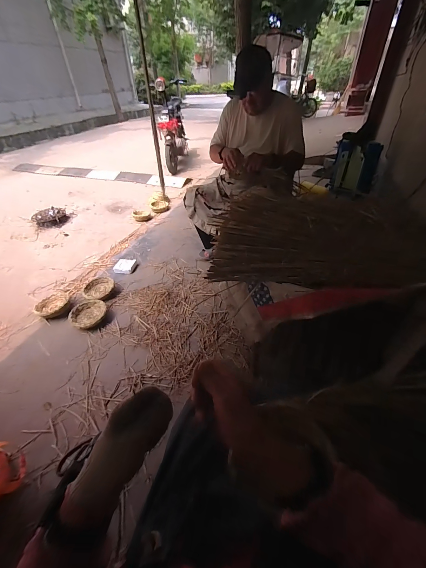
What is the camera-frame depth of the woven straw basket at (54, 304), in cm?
141.7
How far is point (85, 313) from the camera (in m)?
1.317
